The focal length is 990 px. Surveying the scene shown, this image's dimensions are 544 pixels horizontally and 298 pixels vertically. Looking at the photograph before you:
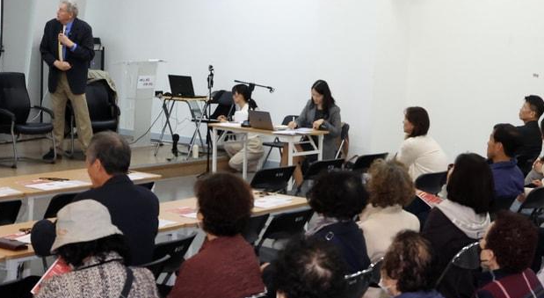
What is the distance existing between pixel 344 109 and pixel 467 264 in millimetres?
6685

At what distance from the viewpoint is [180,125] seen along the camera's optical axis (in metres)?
13.1

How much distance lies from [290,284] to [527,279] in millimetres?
1413

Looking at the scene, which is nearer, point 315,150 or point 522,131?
point 522,131

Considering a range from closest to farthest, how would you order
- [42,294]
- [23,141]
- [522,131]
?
[42,294]
[522,131]
[23,141]

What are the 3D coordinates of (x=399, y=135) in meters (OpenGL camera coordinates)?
(1.48, 0.15, -11.40)

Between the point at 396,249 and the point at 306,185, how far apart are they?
5115 mm

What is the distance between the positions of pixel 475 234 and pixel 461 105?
6.34m

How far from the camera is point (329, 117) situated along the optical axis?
10402 mm

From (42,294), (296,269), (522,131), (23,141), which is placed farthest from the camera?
(23,141)

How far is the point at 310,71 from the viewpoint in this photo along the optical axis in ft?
38.8

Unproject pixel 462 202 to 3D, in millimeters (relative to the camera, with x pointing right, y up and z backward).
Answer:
(973, -273, -4985)

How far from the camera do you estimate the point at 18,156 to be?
433 inches

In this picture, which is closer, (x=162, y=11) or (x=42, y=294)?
(x=42, y=294)

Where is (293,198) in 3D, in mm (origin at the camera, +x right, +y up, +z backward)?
(142, -327, -6562)

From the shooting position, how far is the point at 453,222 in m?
4.93

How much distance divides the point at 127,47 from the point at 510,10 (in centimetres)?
551

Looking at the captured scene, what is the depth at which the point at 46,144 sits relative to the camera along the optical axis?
1192 cm

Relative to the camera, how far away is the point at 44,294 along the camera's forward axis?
3.30 meters

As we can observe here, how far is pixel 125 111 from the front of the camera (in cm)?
1235

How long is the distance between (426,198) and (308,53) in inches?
245

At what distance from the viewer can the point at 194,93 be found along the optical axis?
12222 millimetres
